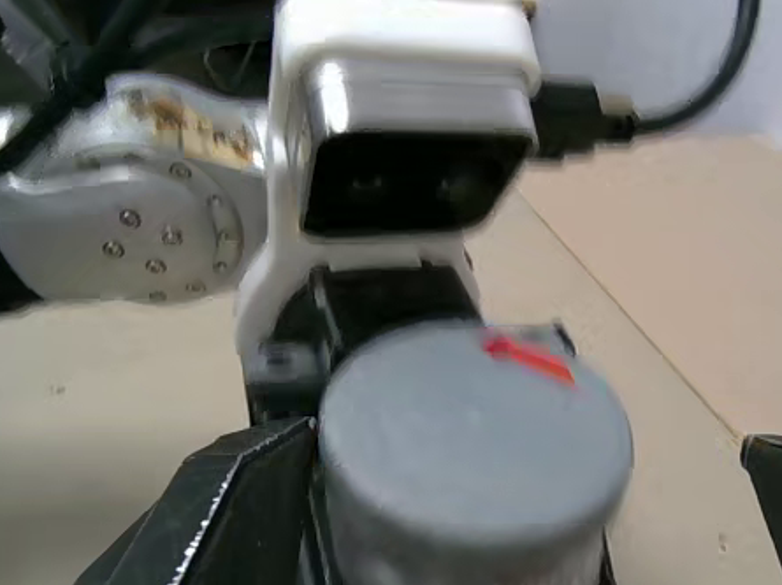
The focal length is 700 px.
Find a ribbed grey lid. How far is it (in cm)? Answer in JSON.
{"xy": [461, 445], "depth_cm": 9.3}
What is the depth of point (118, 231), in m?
0.186
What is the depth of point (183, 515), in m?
0.067
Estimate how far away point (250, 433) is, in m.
0.085
